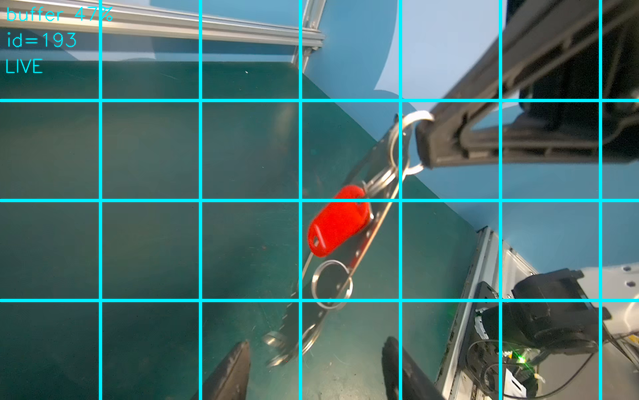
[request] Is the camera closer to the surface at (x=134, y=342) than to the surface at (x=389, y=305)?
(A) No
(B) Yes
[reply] (B)
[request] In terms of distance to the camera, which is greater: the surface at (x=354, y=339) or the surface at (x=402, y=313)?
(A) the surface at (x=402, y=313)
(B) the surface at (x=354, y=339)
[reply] (A)
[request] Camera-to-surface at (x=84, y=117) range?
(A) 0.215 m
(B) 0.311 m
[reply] (B)
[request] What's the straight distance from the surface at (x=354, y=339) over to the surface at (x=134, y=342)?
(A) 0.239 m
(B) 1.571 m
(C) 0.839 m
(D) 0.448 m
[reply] (A)
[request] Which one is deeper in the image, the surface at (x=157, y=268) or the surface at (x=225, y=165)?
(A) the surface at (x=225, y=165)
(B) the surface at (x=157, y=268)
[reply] (A)
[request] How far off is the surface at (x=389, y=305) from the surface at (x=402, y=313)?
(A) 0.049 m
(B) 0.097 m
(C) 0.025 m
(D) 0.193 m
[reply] (C)
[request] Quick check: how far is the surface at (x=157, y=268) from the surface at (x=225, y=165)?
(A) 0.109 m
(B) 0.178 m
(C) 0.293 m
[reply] (B)
